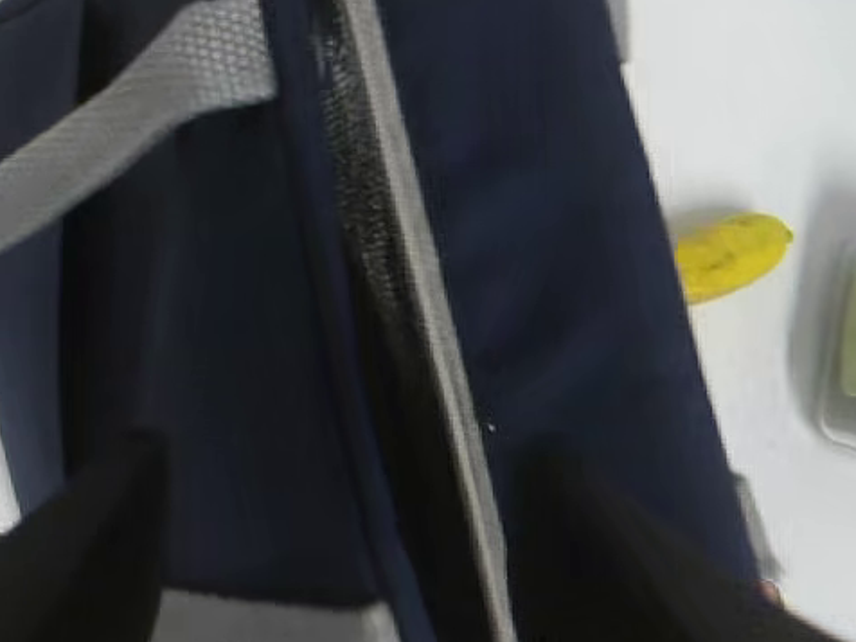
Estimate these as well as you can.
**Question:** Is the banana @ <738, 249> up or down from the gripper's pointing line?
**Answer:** down

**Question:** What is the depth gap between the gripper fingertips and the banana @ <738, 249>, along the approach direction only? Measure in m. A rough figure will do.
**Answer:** 0.34

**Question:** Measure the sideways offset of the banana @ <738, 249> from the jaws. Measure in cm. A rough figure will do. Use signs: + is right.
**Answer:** +20

